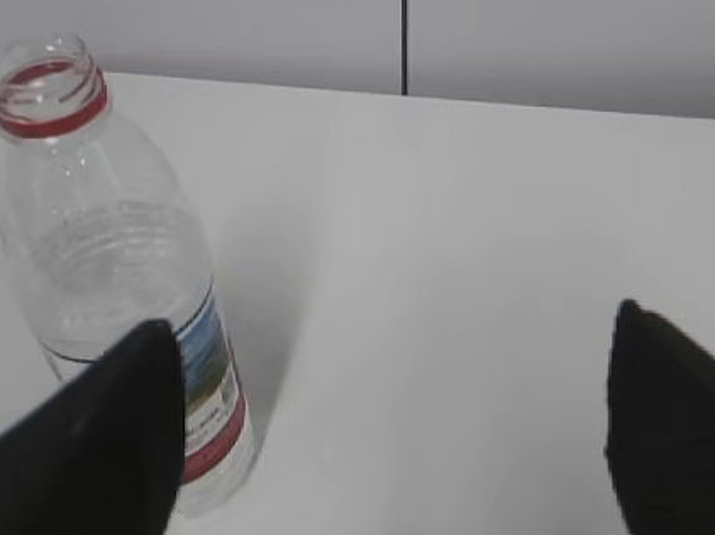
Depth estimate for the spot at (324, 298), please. 46.2 centimeters
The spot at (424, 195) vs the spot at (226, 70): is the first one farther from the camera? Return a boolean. False
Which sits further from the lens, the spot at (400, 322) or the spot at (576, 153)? The spot at (576, 153)
